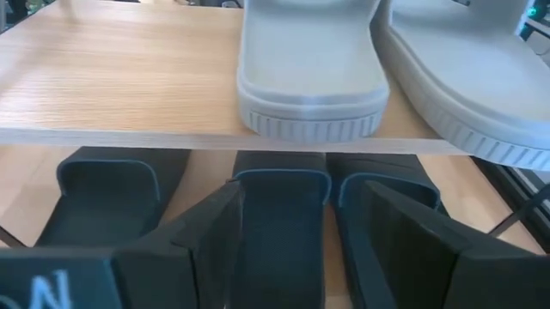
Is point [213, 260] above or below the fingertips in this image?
Below
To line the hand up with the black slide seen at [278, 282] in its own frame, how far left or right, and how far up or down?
Left: 0.9 centimetres; down: 11.3 centimetres
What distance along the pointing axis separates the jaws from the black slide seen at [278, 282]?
7.2 centimetres
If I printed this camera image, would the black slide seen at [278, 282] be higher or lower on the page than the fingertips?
Lower
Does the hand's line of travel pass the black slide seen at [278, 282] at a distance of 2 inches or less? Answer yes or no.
No
